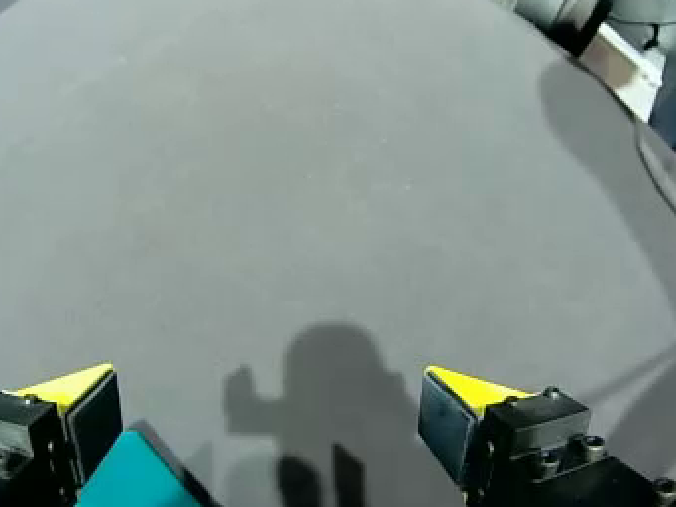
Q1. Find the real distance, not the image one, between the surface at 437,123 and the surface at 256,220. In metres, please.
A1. About 0.192 m

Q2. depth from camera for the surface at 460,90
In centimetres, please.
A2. About 39.4 cm

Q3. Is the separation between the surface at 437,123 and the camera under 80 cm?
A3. Yes

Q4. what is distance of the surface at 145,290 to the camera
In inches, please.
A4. About 12.1 in

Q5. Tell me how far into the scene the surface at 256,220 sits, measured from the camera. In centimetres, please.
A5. About 33.3 cm

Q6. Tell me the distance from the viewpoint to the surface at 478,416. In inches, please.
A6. About 3.3 in

